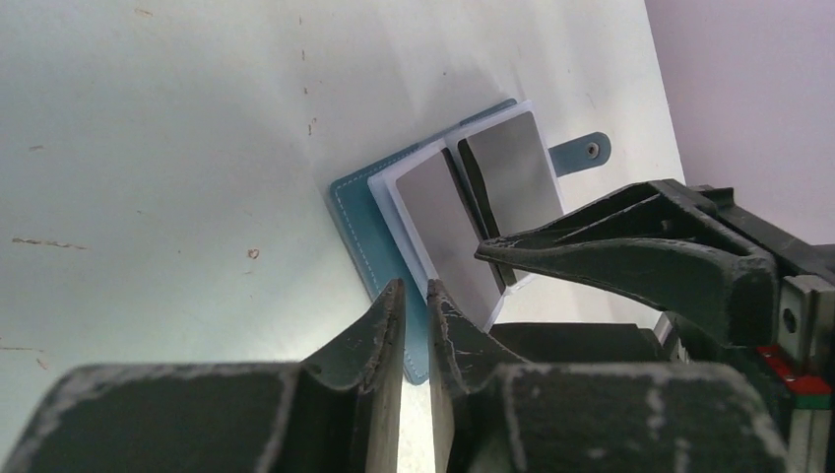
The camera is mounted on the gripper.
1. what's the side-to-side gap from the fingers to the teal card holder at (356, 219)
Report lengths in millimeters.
26 millimeters to the left
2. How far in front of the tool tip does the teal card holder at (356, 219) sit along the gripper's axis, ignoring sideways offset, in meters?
0.045 meters
